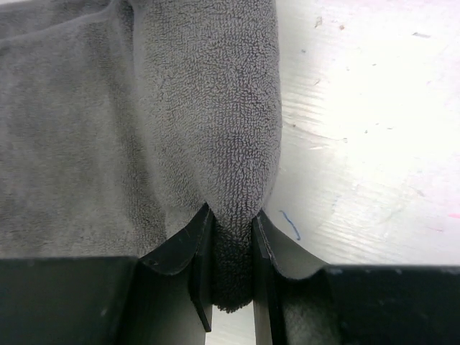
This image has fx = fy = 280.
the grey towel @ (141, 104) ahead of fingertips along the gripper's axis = 2.1 inches
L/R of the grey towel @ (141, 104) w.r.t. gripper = left
